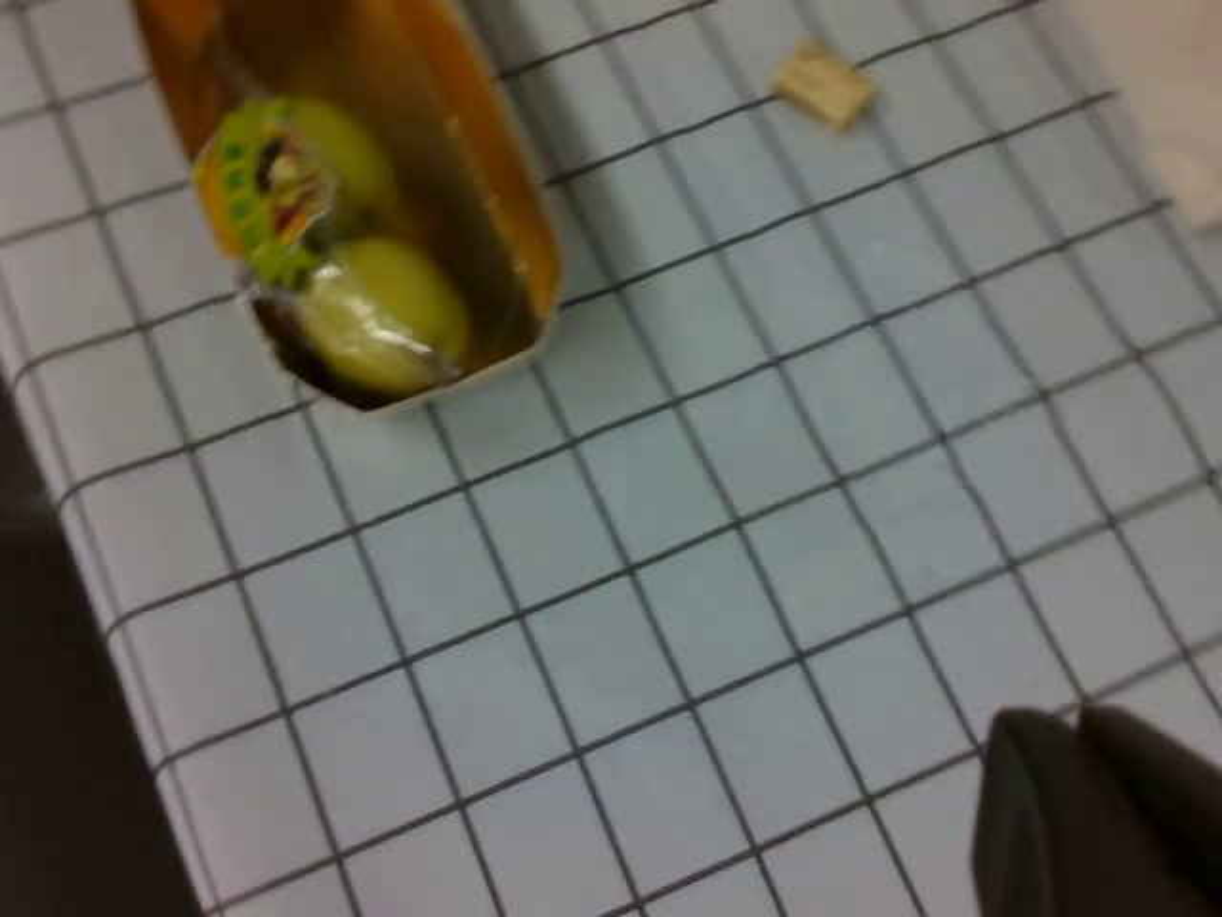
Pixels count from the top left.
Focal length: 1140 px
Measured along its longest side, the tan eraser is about 3.6 cm.
